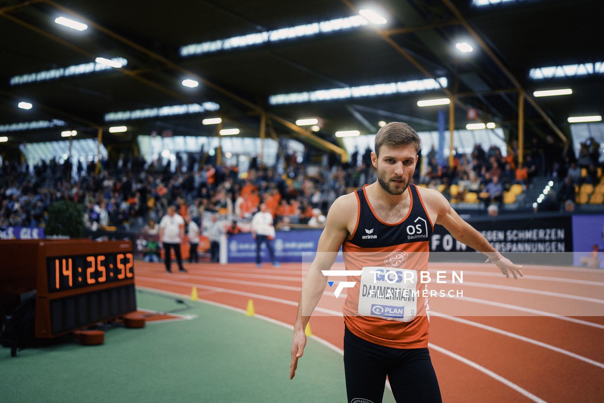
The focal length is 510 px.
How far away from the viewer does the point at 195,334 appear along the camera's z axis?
7410 mm

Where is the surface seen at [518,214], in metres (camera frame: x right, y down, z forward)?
(5.19, 0.31, 12.31)

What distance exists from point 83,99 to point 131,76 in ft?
24.1

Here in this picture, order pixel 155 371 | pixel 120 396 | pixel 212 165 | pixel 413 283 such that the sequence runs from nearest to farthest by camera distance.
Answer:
pixel 413 283, pixel 120 396, pixel 155 371, pixel 212 165

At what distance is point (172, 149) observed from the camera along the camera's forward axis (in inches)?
1745

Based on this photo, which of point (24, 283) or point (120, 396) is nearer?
point (120, 396)

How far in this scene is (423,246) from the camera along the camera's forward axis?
271 centimetres

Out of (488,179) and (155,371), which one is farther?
(488,179)

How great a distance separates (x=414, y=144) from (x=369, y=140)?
3702 centimetres

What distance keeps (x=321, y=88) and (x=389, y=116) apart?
708cm

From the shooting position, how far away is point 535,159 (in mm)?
18422

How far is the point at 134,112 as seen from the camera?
3259 centimetres

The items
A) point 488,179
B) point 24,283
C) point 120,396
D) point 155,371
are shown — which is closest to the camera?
point 120,396

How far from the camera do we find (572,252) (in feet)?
36.8

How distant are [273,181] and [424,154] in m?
15.0

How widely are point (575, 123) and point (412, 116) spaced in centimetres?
1060

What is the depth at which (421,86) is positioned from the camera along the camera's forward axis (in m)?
23.7

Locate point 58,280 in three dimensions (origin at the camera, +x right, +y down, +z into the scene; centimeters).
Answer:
(-308, 100, 650)

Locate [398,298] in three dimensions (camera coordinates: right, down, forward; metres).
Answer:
(0.49, 0.50, 2.64)

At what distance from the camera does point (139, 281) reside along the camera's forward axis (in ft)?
45.0

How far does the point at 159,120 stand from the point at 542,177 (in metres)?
22.3

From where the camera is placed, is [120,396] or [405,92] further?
[405,92]

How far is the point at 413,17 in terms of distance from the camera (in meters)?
16.2
